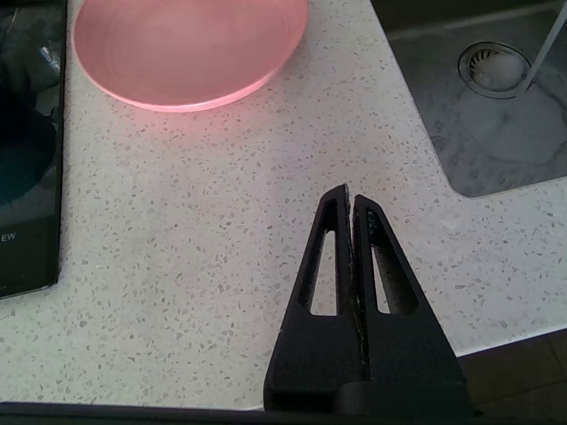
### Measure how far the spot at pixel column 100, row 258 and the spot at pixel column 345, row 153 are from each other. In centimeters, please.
19.5 centimeters

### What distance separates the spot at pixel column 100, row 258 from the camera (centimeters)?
Maybe 28.1 centimeters.

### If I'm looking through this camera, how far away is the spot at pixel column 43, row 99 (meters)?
Maybe 0.346 meters.

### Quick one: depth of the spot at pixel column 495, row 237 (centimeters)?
The spot at pixel column 495, row 237 sits about 25.8 centimeters away.

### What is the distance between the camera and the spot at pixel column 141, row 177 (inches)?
The camera is 11.9 inches from the spot at pixel column 141, row 177.

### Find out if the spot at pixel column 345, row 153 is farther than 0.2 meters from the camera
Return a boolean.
True

